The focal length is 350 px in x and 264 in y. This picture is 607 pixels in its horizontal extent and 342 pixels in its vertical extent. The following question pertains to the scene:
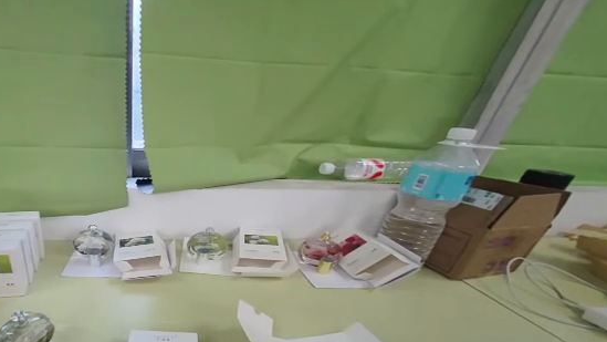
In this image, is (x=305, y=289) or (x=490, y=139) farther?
(x=490, y=139)

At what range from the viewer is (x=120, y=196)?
545 millimetres

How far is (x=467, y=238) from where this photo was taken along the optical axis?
0.70 m

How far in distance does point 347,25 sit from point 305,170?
0.33 metres

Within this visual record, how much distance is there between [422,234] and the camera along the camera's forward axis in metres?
0.69

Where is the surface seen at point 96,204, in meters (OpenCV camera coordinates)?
(-0.350, 0.071, 0.525)

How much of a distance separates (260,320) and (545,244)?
0.81 metres

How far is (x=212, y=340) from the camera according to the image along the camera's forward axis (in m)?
0.39

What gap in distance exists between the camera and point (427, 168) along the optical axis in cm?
65.2

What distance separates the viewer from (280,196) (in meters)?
0.68

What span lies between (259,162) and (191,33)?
313 millimetres

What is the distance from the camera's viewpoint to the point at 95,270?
456 mm

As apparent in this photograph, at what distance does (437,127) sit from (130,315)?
785 mm

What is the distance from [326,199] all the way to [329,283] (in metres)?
0.21

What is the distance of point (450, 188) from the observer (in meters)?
0.64

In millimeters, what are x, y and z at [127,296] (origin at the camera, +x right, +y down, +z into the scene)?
(-240, 238, 423)

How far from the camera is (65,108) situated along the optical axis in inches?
19.01

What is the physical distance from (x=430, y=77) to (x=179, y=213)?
1.903ft

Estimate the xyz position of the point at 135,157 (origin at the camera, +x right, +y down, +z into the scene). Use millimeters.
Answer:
(-317, -42, 624)
